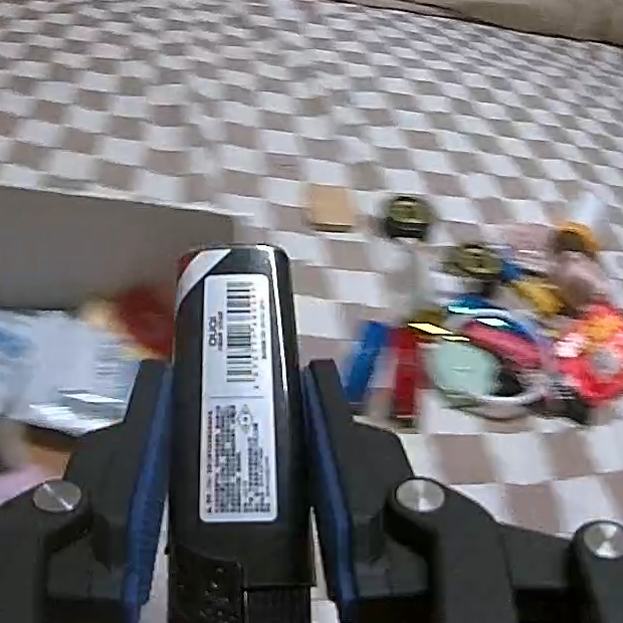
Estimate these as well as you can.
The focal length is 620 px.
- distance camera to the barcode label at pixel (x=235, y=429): 105 millimeters
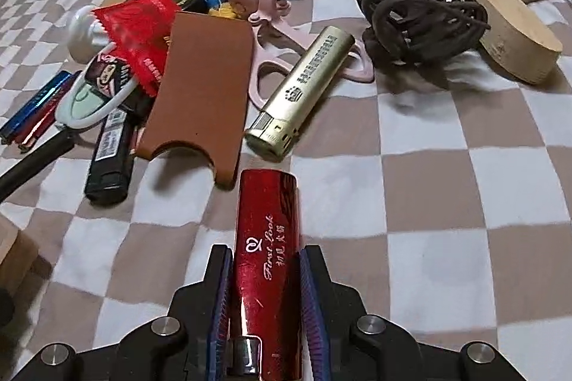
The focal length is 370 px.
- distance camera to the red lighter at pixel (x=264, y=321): 103 millimeters
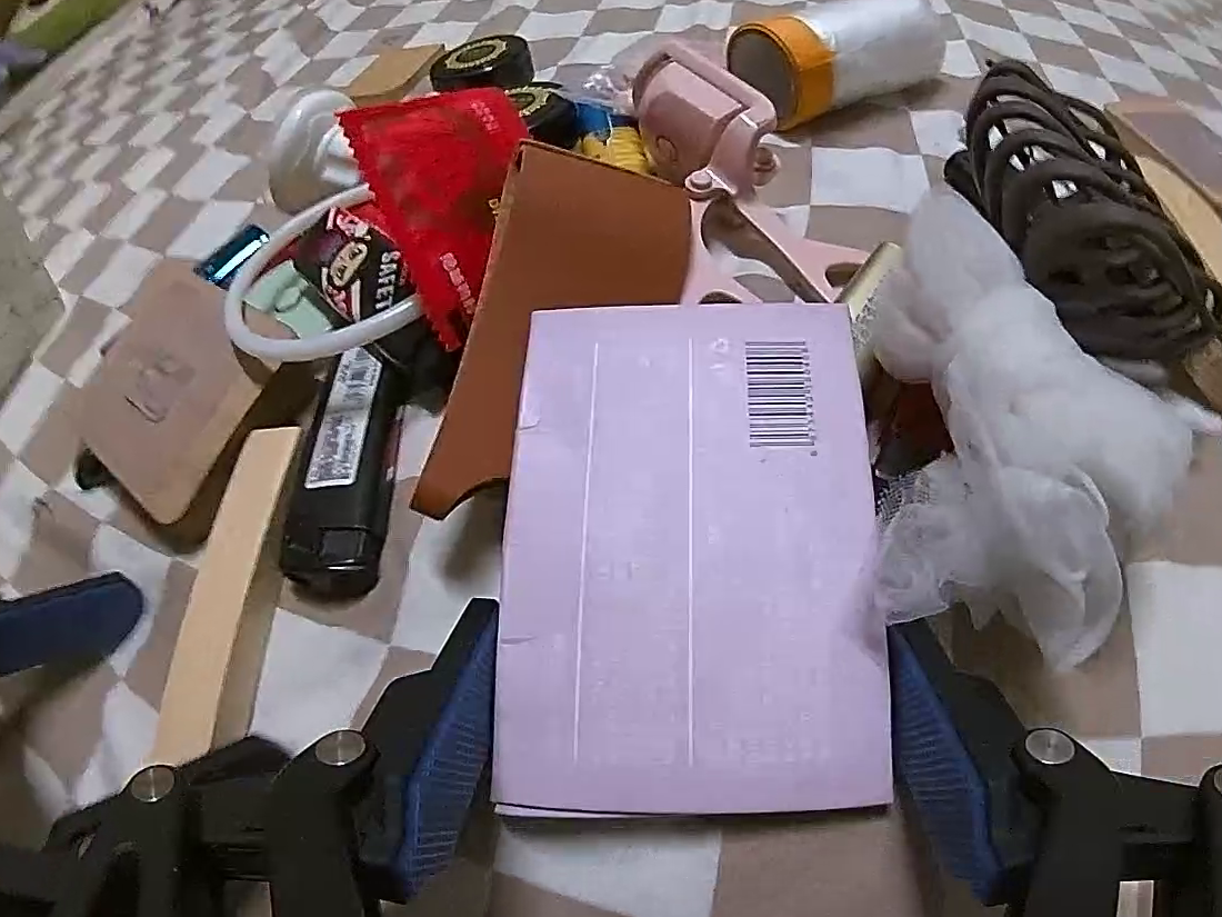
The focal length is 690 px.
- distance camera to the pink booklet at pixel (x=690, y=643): 105 millimeters
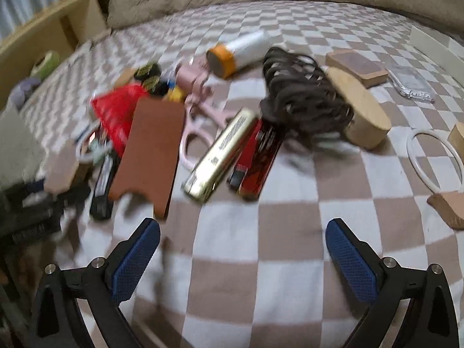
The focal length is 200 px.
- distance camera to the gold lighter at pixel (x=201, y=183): 132 millimeters
